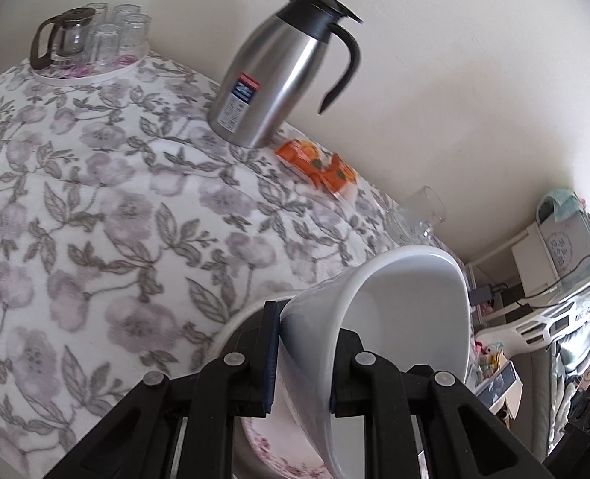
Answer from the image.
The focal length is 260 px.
If I'm looking through this camera, how far away is the bowl at (407, 333)? In cm, please. Return JSON.
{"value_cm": 15.0}
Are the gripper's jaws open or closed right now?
They are partly open, with the rim of a white dish between them.
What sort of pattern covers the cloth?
Greyish-purple flowers and leafy stems
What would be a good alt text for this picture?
A black robotic gripper holds a white dish over a table where a steel jug and glassware stand.
How far off is the floral tablecloth at (82, 214) from whoever took this picture? In cm, please. Return JSON.
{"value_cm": 21.9}
